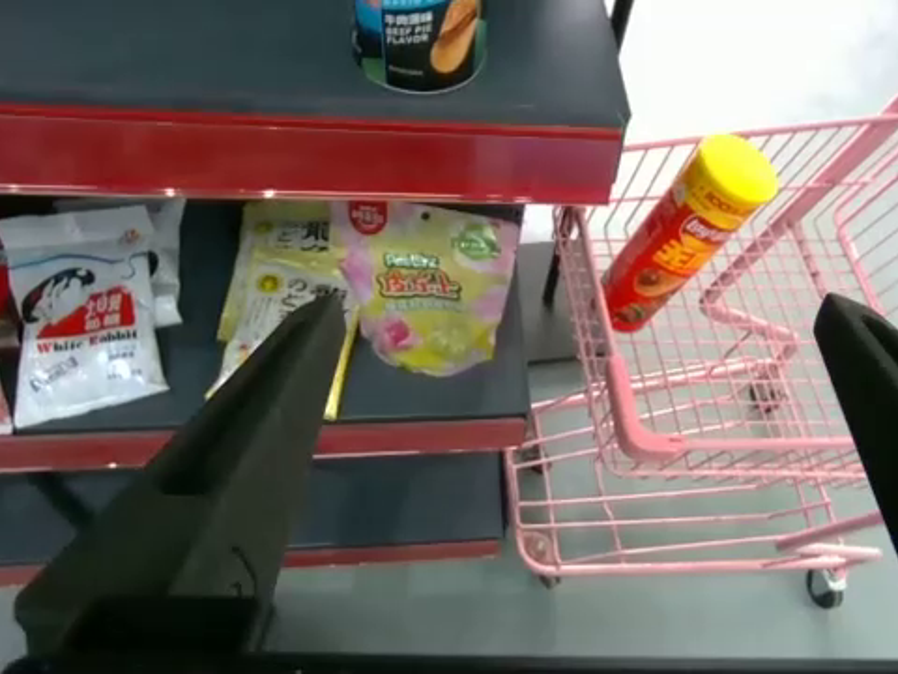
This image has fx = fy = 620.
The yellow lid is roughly 0.067m across.
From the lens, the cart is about 0.452m away.
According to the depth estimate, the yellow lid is 0.464m from the camera.
